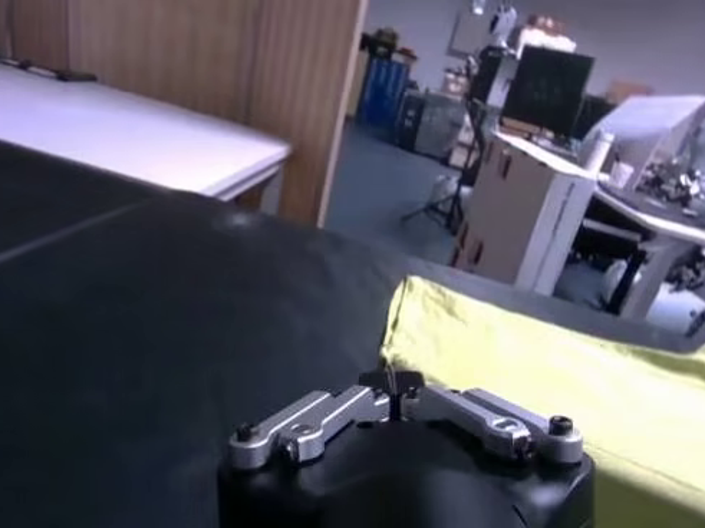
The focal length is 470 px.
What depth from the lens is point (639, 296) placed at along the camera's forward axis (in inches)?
57.56

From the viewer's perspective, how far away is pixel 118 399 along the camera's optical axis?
0.953 ft

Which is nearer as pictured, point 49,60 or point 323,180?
point 323,180

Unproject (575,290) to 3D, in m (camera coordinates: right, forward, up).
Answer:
(1.442, 2.989, -0.172)

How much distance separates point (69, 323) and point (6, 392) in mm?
75

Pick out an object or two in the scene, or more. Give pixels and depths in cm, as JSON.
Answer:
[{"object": "shirt", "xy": [658, 415], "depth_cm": 41.0}]

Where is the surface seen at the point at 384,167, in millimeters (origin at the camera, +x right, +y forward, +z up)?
(333, 4912, 1008)

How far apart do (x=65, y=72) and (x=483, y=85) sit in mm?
2344

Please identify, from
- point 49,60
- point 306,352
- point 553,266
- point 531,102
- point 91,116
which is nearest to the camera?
point 306,352

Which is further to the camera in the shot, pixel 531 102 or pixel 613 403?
pixel 531 102

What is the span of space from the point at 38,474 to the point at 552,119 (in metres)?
2.182

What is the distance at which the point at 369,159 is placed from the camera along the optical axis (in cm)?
502.4

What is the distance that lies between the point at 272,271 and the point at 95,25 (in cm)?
121.2

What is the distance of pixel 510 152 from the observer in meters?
1.457

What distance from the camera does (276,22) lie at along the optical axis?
4.037 feet

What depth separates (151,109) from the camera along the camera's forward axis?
1096 mm

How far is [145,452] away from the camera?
261 mm

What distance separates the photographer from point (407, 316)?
46.2 cm
